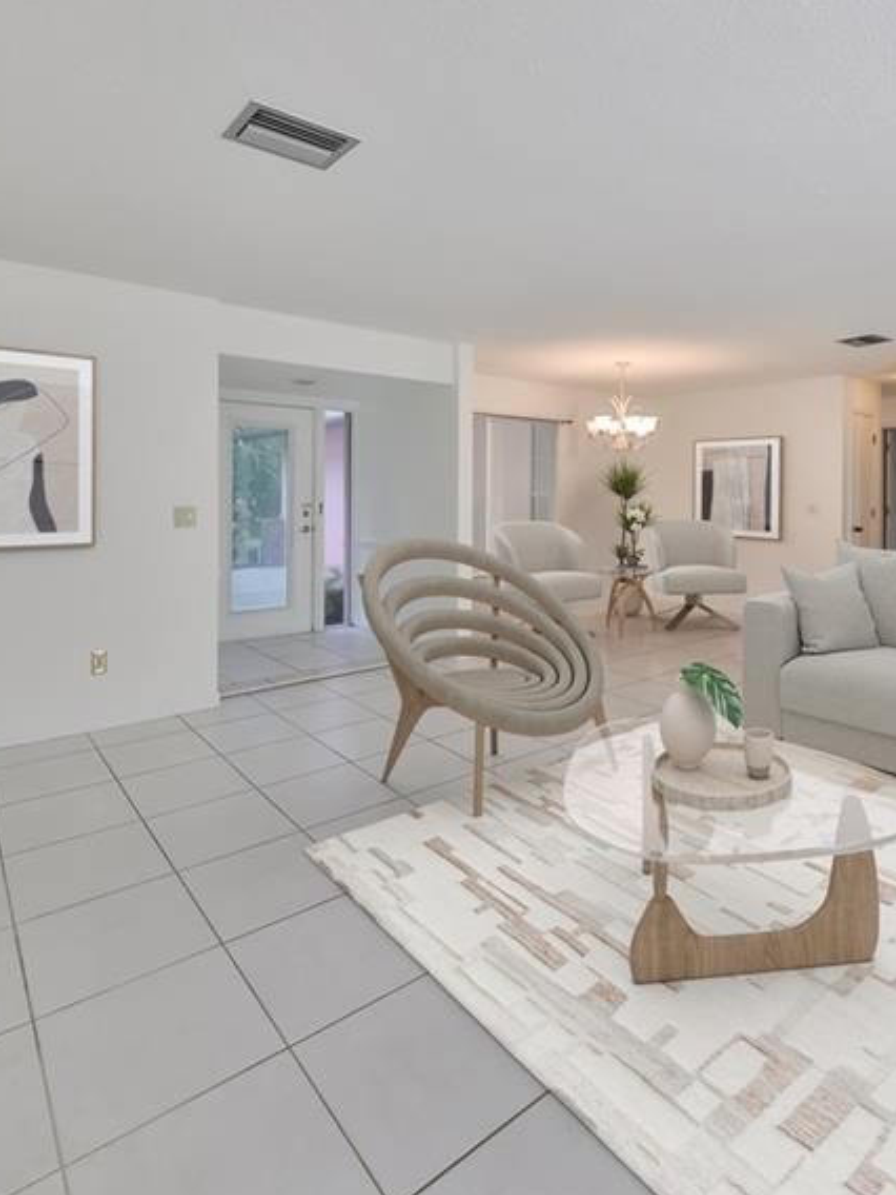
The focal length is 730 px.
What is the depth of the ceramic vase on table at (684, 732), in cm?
205.5
